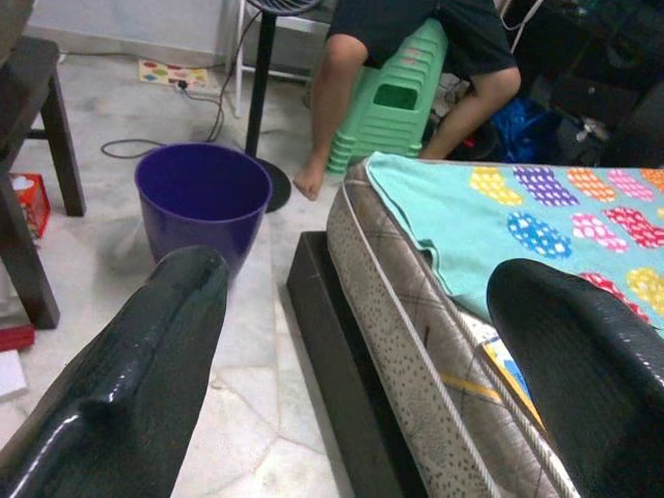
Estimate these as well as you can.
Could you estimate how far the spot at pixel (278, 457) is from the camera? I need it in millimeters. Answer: 822mm
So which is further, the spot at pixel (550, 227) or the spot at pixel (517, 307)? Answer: the spot at pixel (550, 227)
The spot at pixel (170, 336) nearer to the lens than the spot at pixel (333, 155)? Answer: yes
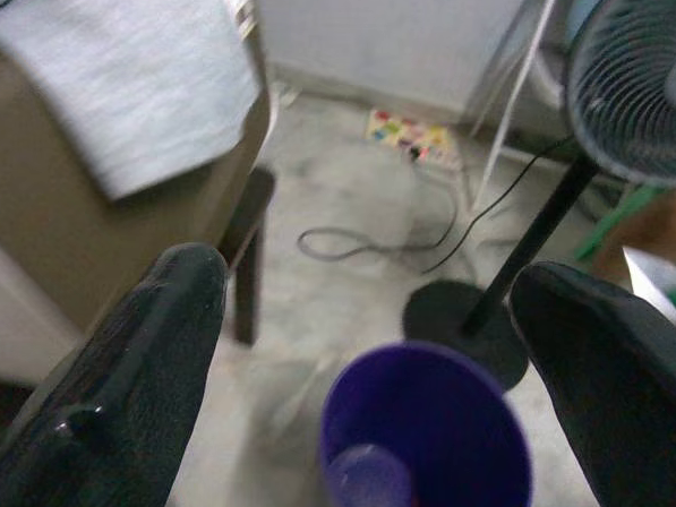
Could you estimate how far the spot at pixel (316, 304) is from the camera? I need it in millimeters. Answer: 1033mm
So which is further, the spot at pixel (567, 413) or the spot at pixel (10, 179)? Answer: the spot at pixel (10, 179)
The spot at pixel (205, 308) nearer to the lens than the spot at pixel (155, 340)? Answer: no
